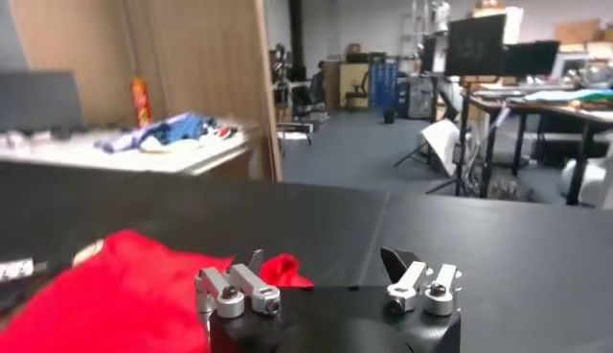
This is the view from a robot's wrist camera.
**Work out how far the red cloth at (x=115, y=287) is from the camera's viewpoint. Use inches.**
10.9

**Which has the larger depth value, the point at (x=307, y=145) or the point at (x=329, y=269)?**
point at (x=307, y=145)

**Is the point at (x=120, y=177) less than 18 inches out from the lens?**
no

**State how much farther from the camera the point at (x=261, y=140) is than the point at (x=0, y=176). Use inches.**
19.2

**What's the z-distance of the point at (x=434, y=47) from the camera in inches?**
103.1

**camera to the point at (x=103, y=290) distance pls
Use inches.**
10.8

**Between the point at (x=307, y=145) and the red cloth at (x=115, y=287), what's the distance in inches?**
161.0

